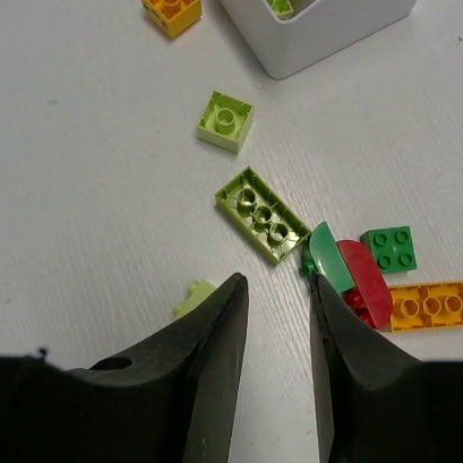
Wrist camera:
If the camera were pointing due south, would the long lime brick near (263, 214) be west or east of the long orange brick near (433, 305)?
East
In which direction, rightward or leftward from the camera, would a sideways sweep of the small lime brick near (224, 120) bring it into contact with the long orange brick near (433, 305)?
Rightward
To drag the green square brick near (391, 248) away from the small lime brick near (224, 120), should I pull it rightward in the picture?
Yes
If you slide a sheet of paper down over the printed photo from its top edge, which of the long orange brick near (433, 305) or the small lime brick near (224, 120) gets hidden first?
The small lime brick
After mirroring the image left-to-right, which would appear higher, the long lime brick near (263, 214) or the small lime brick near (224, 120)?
The small lime brick
